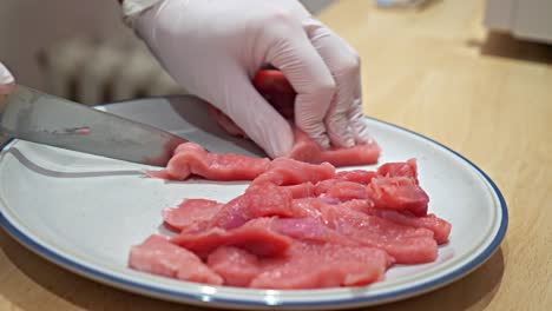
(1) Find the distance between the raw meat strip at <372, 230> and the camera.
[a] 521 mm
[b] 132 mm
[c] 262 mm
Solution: [a]
